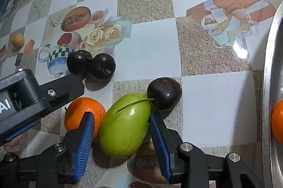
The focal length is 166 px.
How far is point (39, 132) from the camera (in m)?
0.191
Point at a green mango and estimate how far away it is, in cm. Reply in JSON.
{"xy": [125, 126], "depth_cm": 11.4}
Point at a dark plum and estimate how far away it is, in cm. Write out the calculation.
Position in the image: (164, 93)
Endpoints: (151, 109), (174, 79)
Apparent size = √((174 − 151)² + (109 − 79)²) = 38 px
True size ≈ 3.0 cm
Distance = focal length × true size ÷ apparent size = 166 × 3.0 ÷ 38 = 13.1 cm
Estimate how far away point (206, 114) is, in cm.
12.1
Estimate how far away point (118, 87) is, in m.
0.162
